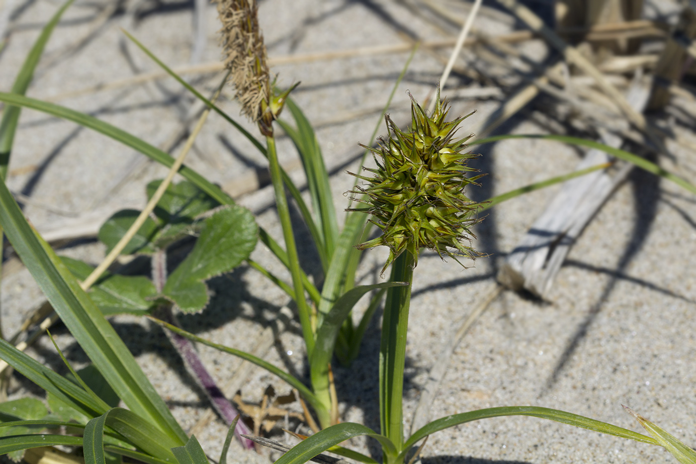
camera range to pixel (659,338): 259 mm
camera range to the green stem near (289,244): 211 mm
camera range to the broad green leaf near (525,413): 185 mm
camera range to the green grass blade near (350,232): 232 mm
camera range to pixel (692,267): 287 mm
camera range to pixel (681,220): 308 mm
